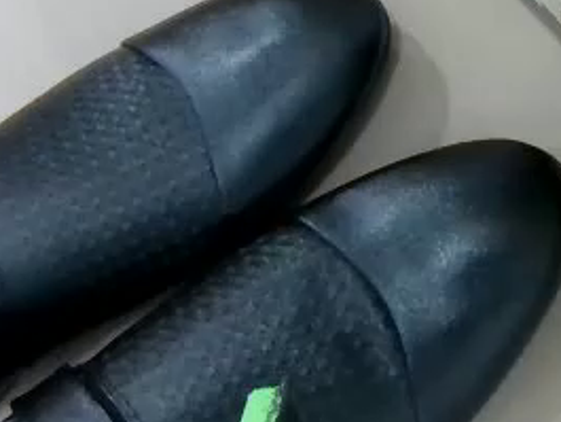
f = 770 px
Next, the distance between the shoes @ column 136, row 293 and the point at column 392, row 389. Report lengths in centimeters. 8.4
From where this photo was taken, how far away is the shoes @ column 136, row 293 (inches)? 9.3
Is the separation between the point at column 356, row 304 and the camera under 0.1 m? Nope.
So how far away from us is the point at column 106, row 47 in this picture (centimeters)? 29.9
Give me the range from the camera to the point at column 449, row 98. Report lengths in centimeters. 24.8
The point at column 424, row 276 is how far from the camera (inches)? 8.3
